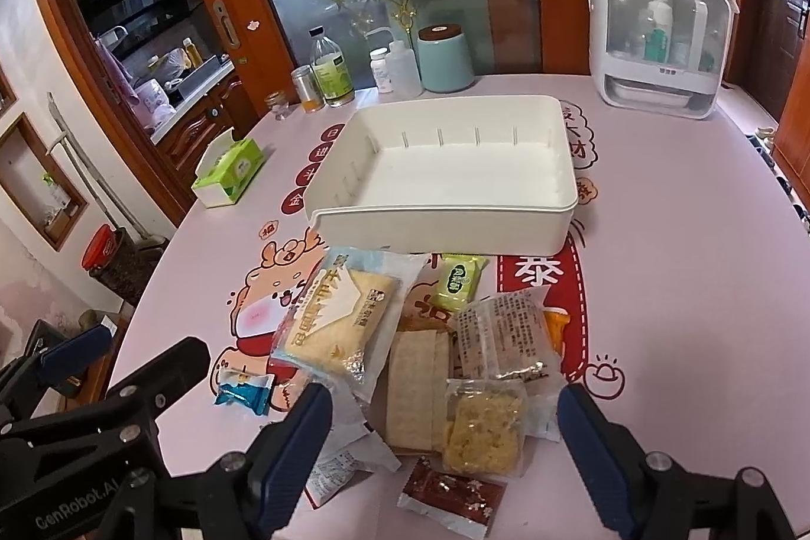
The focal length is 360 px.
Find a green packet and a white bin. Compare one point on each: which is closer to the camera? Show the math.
Green packet: pixel (461, 271), depth ≈ 39.3 cm
White bin: pixel (467, 175), depth ≈ 50.2 cm
Compare the depths: 39.3 < 50.2
Answer: green packet
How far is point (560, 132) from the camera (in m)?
0.418
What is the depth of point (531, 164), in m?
0.497
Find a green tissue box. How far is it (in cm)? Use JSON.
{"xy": [228, 165], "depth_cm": 54.7}
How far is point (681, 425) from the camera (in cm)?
27.4
